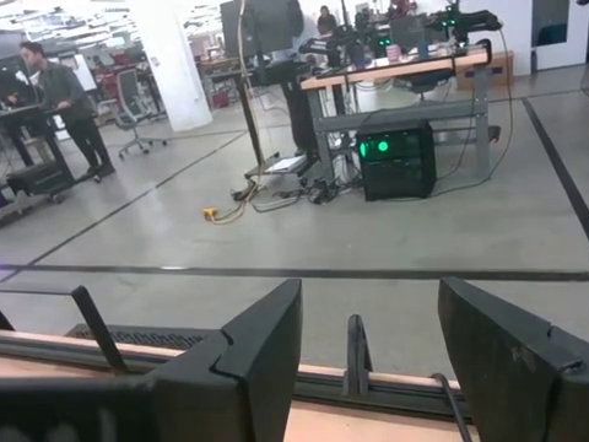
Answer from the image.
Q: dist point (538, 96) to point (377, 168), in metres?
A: 2.726 metres
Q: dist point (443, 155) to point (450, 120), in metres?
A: 0.302 metres
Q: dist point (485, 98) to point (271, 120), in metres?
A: 2.021 metres
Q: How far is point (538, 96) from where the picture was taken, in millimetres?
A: 4051 millimetres
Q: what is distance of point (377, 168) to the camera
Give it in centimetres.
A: 259.6 centimetres
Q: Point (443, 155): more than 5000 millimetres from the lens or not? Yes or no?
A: No
